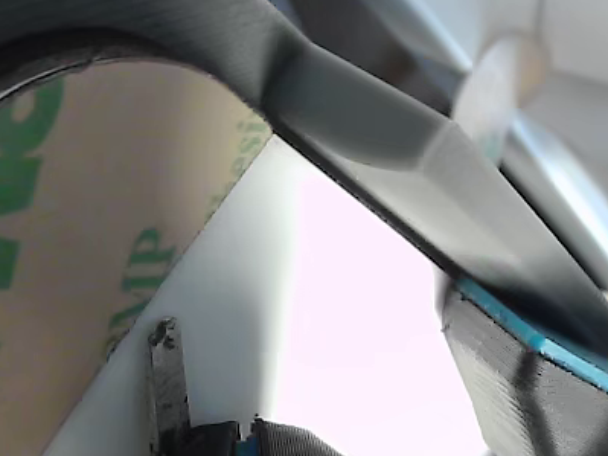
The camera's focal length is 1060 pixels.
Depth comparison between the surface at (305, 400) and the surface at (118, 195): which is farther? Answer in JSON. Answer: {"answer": "surface at (305, 400)"}
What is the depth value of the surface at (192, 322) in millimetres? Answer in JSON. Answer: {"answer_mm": 114}
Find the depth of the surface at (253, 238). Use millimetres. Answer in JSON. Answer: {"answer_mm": 114}
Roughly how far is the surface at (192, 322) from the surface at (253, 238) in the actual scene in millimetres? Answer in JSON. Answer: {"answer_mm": 11}
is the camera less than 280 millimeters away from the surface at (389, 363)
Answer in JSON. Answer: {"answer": true}
